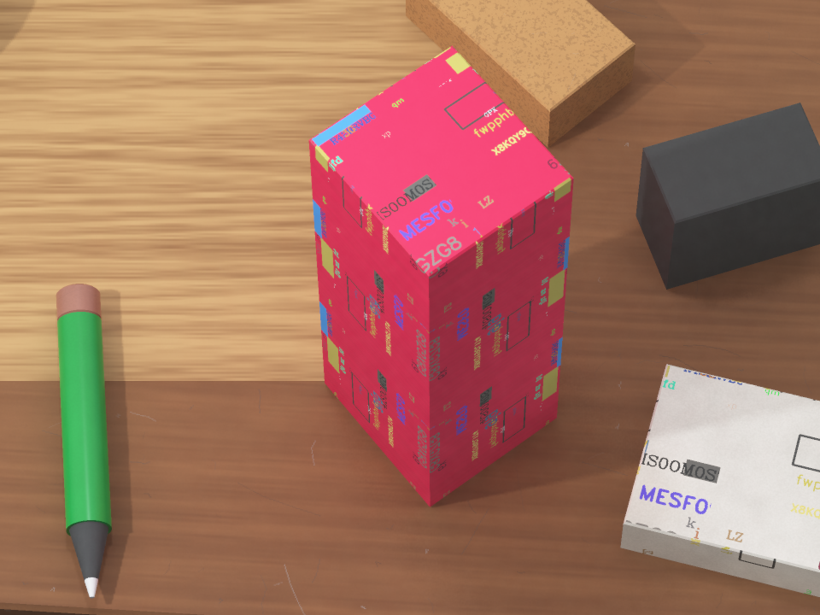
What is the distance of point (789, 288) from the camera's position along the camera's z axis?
1.437 meters

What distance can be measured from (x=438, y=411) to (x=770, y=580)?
0.523 feet

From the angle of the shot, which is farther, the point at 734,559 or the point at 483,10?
the point at 483,10

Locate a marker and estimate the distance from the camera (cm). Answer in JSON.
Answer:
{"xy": [84, 426], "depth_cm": 138.8}

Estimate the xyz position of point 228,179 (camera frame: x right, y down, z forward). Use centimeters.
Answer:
(-7.8, -5.5, 146.4)

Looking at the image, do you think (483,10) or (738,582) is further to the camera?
(483,10)

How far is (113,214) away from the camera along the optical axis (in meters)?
1.456

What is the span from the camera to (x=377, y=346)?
51.99 inches

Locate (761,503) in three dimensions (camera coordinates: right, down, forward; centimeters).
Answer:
(14.1, 7.8, 136.3)

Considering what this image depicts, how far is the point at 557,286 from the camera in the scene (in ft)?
4.269

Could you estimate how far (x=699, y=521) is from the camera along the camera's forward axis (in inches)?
53.52

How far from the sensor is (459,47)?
147.6 centimetres

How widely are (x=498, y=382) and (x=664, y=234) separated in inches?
4.69

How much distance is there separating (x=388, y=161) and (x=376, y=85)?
0.829 ft

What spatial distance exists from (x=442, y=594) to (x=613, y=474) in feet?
0.289

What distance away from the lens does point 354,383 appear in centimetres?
137.7

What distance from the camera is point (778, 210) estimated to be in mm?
1406
